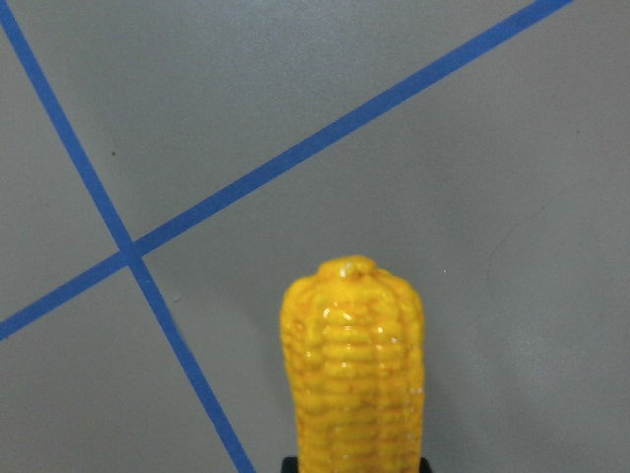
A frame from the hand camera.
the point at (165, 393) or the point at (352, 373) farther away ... The point at (165, 393).
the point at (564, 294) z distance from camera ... 9.7 in.
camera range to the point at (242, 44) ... 10.4 in.
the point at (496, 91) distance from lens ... 9.7 in.
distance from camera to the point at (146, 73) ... 10.7 in.
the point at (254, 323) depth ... 10.7 in.
